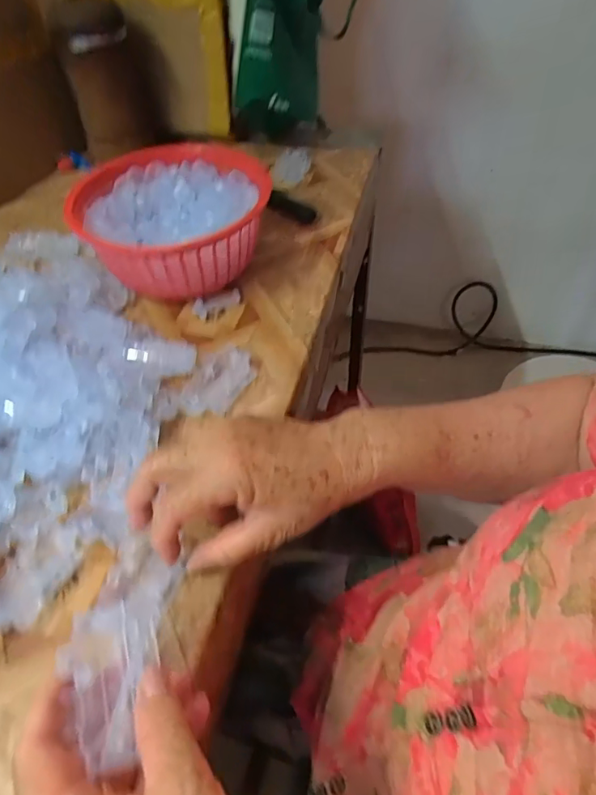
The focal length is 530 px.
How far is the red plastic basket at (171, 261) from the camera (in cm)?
52.6
